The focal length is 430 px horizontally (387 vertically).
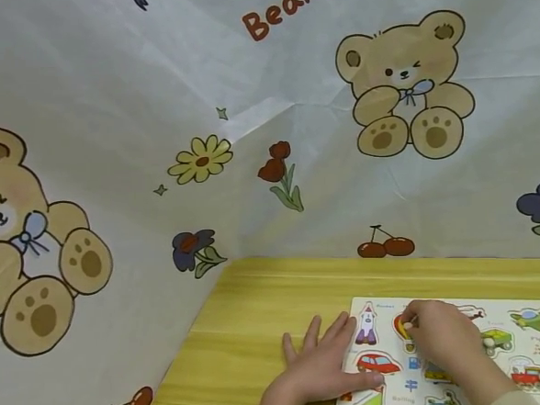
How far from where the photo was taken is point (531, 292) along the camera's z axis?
23.79 inches

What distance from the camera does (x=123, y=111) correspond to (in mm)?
462

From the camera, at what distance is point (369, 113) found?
57.4 centimetres

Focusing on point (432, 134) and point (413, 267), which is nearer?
point (432, 134)

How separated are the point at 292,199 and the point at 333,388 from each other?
0.314 meters

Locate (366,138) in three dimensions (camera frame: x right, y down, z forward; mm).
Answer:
(139, -102, 606)

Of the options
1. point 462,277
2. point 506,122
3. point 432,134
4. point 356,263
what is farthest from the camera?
point 356,263

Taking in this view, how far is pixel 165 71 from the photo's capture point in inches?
18.30

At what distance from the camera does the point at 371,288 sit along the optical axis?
0.690m

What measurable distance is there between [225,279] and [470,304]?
1.356 feet

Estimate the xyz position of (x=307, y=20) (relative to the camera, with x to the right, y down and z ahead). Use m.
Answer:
(0.051, -0.266, 0.554)

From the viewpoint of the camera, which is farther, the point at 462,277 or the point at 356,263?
the point at 356,263

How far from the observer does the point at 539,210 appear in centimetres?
60.5

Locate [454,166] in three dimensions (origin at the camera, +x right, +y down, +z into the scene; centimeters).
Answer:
(26.6, -5.8, 59.3)

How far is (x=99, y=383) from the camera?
52.1cm

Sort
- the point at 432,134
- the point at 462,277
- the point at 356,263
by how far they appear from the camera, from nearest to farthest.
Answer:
1. the point at 432,134
2. the point at 462,277
3. the point at 356,263

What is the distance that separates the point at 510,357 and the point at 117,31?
23.81 inches

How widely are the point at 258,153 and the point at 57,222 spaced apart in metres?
0.311

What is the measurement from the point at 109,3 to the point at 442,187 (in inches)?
19.43

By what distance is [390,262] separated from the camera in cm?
72.9

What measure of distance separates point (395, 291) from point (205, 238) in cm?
31.9

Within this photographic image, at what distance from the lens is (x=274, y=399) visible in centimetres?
48.7

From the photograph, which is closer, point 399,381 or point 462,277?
point 399,381
